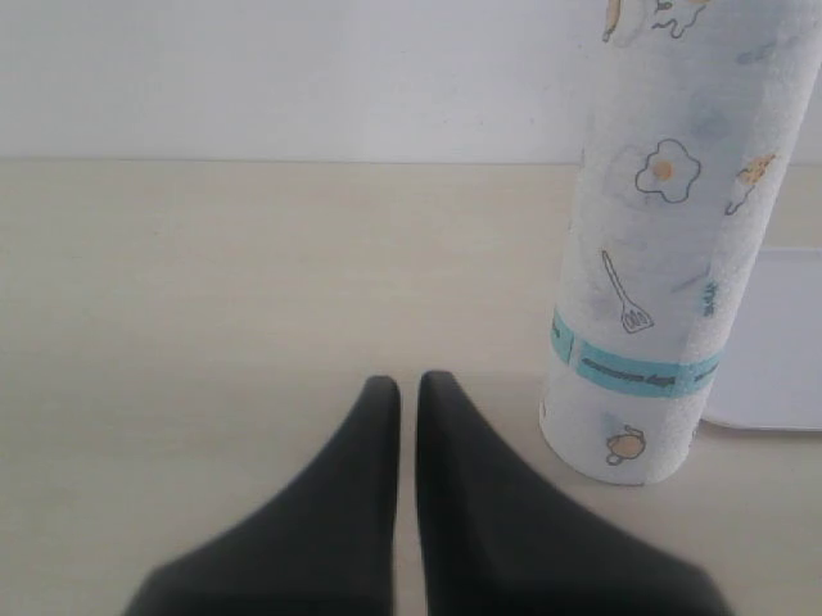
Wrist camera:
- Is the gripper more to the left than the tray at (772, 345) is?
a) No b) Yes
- b
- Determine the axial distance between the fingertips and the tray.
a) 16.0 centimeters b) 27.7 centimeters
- b
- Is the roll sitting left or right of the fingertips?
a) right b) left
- a
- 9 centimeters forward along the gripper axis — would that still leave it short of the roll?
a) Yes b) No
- a
